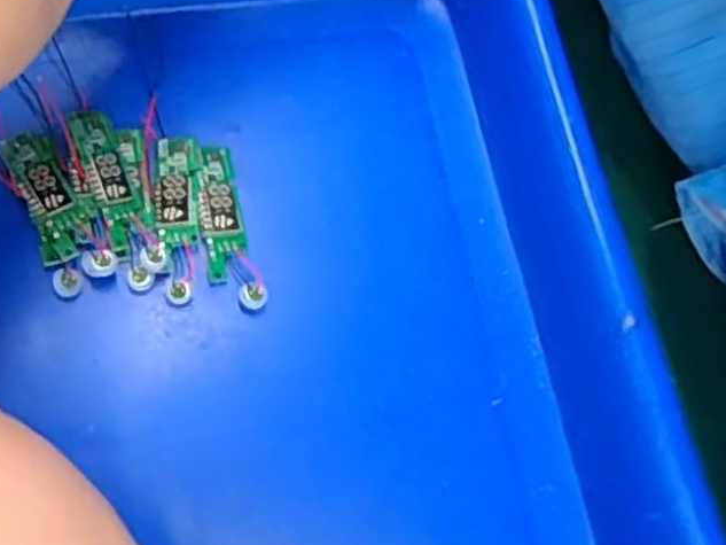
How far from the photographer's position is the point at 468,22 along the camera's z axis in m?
0.28

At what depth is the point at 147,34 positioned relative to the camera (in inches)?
10.13

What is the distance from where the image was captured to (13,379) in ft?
0.76

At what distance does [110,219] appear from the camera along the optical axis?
0.23m

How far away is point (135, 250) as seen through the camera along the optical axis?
22.6 cm

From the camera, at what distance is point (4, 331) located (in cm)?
23.3

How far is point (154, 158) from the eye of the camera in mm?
242

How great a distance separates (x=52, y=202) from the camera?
0.728 ft

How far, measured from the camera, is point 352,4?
0.906ft
